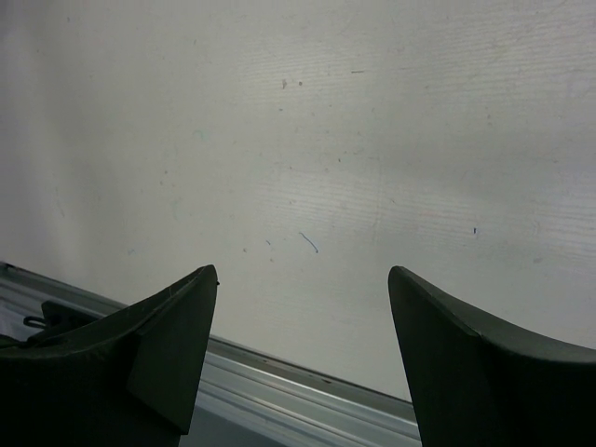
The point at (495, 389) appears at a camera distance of 2.7 in.
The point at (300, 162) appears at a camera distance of 12.1 in.
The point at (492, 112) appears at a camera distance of 9.1 in.
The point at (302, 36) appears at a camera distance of 10.9 in.
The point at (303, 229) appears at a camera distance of 12.8 in.
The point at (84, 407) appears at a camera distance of 2.5 in.
